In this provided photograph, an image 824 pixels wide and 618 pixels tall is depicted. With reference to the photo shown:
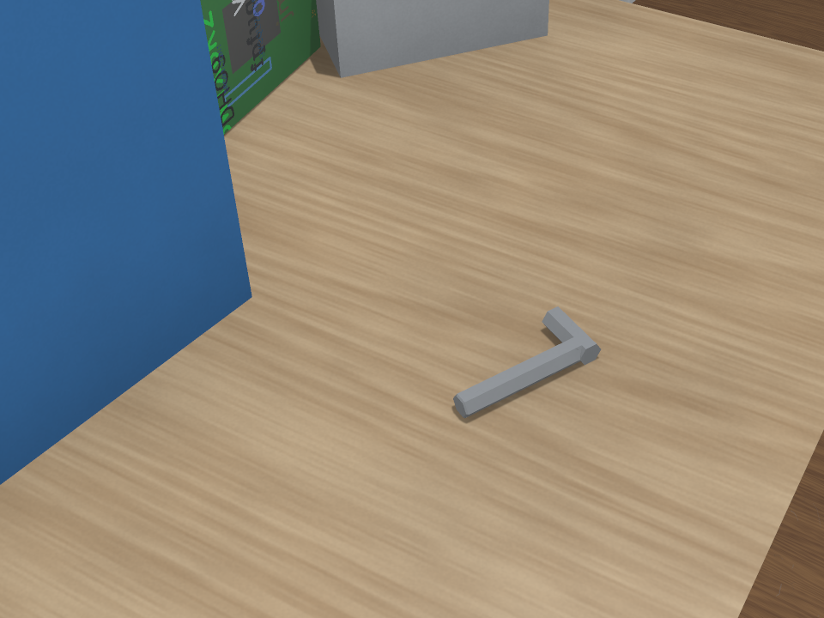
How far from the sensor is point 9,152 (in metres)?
0.227

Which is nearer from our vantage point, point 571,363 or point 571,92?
point 571,363

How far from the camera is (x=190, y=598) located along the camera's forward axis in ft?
0.795

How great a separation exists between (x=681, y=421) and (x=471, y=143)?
113 mm

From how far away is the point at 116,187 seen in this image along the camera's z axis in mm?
252

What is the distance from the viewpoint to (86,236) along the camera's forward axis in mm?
252

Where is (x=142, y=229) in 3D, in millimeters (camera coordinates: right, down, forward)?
(-58, -17, 264)

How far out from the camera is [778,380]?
0.912 feet

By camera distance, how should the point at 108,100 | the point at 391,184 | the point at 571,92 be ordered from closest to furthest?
1. the point at 108,100
2. the point at 391,184
3. the point at 571,92

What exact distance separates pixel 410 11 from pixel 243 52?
53 millimetres

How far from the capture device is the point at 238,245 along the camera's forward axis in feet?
0.956

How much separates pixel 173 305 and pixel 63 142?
0.188 feet

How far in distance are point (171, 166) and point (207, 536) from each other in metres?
0.078

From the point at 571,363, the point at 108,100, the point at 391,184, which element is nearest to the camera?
the point at 108,100

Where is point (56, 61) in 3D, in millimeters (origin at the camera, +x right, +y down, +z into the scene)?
(-66, -46, 227)

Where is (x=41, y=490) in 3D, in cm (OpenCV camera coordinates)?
(-7.9, 3.9, 26.3)

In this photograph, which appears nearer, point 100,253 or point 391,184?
point 100,253

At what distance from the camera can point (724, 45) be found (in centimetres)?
37.9

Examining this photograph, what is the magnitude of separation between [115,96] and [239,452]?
0.265ft

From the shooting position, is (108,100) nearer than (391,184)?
Yes

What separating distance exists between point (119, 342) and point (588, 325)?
0.109m

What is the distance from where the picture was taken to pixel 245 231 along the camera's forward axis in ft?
1.060

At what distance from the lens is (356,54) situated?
1.213 ft
